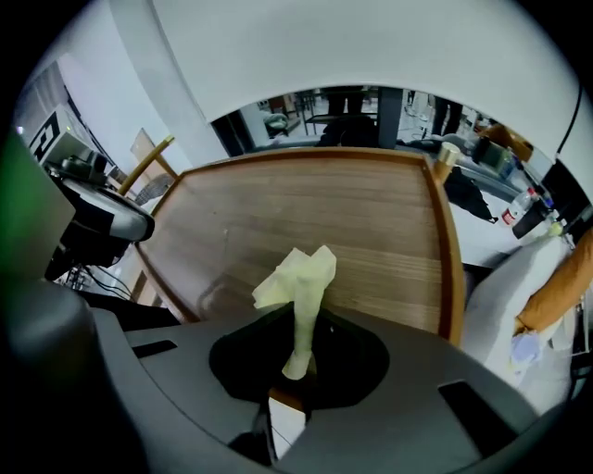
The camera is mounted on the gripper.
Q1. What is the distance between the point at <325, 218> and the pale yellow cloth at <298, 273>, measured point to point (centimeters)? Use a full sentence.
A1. The distance separating the point at <325, 218> and the pale yellow cloth at <298, 273> is roughly 6.5 cm.

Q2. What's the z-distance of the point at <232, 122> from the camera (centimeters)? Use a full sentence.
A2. The range from the camera to the point at <232, 122> is 71.7 cm.

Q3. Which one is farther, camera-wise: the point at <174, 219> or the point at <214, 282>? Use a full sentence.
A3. For the point at <174, 219> versus the point at <214, 282>, the deeper object is the point at <174, 219>.

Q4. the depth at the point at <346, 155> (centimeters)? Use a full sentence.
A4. The distance between the lens and the point at <346, 155> is 19.3 cm.

